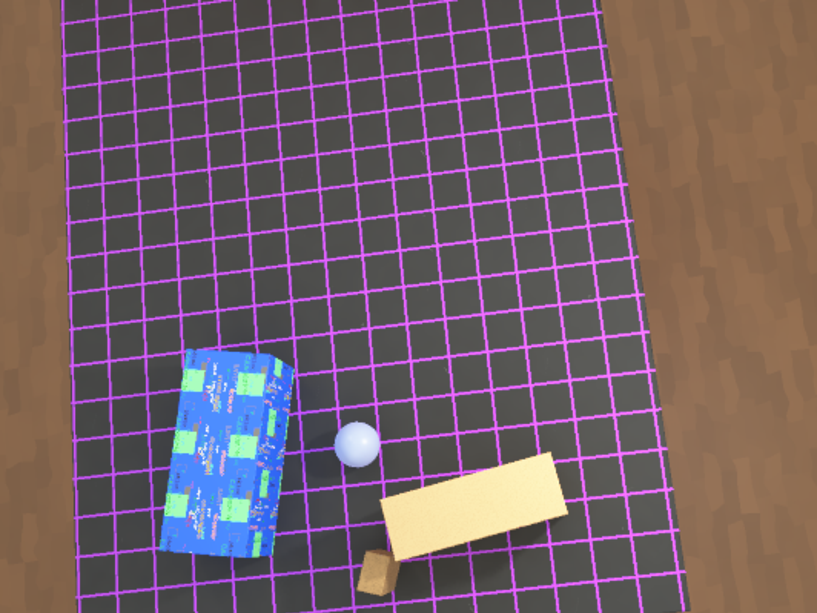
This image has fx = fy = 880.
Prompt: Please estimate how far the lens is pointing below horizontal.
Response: About 73 degrees.

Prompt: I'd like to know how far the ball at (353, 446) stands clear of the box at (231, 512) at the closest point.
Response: About 0.07 meters.

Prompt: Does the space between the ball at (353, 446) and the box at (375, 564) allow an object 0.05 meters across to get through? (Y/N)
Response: Y.

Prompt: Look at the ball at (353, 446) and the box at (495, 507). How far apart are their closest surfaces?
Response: About 0.06 meters.

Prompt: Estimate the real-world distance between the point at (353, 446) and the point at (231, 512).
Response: About 0.16 meters.

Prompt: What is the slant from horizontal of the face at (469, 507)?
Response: About 0 degrees.

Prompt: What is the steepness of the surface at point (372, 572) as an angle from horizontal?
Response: About 0 degrees.

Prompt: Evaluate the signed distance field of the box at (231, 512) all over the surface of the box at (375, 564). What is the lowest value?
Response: About 0.13 meters.

